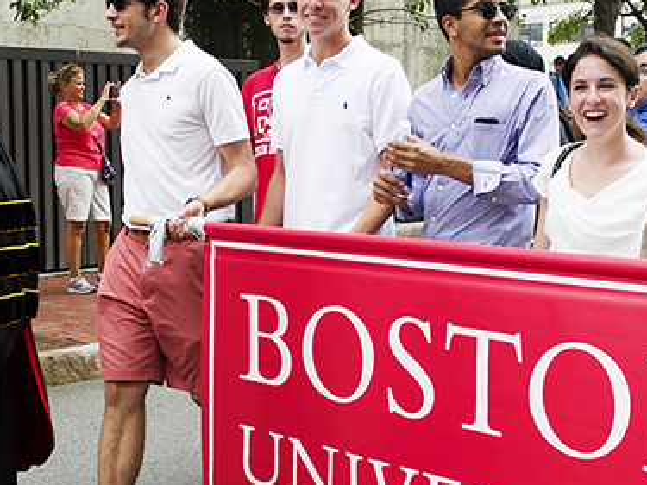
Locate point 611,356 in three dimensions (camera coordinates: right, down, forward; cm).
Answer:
(61, 24, 276)

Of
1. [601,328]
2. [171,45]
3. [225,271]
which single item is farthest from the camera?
[171,45]

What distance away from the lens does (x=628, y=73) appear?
3868mm

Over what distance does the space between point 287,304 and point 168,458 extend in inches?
114

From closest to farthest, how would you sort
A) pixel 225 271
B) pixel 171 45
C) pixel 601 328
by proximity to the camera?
pixel 601 328 < pixel 225 271 < pixel 171 45

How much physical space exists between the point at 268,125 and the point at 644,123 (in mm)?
1702

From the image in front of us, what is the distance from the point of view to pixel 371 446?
3.35 meters

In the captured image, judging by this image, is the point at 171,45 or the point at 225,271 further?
the point at 171,45

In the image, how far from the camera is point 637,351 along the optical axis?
2702mm

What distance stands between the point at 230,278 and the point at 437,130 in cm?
116

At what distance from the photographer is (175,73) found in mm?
4897

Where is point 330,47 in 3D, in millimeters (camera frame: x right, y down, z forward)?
(28, -695, 4786)

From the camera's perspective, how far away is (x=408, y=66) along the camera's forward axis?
20032mm

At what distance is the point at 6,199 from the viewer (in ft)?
11.0

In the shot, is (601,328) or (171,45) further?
(171,45)

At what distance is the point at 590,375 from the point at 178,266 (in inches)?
88.5

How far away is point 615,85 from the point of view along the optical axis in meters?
3.80

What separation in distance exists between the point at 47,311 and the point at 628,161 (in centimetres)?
709

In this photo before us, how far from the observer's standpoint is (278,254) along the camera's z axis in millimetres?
3610

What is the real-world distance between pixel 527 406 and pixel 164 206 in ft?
7.57

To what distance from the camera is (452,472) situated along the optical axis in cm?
314

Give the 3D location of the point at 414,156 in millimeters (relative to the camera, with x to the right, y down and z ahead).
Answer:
(293, -273, 4221)
